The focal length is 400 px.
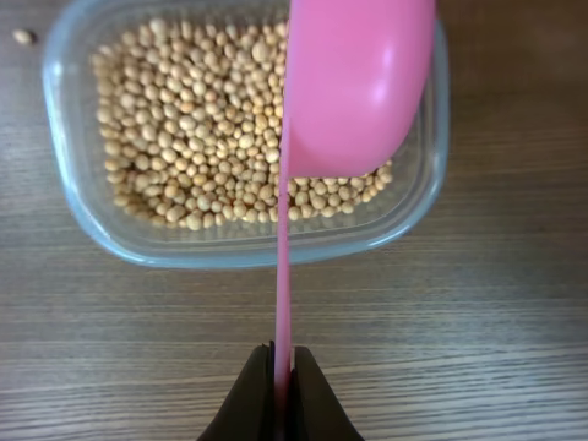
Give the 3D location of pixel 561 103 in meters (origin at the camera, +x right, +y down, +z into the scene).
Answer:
(0.157, -0.069, 0.236)

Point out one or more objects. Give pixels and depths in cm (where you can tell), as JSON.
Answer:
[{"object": "tub", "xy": [60, 146], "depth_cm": 15.5}, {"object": "pink scoop", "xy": [354, 85]}]

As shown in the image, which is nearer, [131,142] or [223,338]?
[131,142]

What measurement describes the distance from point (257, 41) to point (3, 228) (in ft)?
0.618

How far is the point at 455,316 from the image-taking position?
263 millimetres

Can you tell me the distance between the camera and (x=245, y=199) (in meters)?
0.199

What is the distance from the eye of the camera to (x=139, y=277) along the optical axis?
9.64 inches

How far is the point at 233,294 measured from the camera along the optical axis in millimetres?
251

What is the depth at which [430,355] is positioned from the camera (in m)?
0.268

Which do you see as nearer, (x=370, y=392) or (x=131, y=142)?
(x=131, y=142)

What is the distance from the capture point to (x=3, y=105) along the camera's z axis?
218 mm

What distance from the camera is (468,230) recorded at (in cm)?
25.0

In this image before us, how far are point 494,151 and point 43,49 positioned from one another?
265 mm

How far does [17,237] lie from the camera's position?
9.25 inches

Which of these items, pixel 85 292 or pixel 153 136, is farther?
pixel 85 292

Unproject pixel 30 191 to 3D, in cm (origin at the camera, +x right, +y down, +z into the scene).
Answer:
(-15.7, -1.7, 22.9)

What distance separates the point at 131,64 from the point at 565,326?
1.002 ft

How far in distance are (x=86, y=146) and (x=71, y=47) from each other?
0.038 m
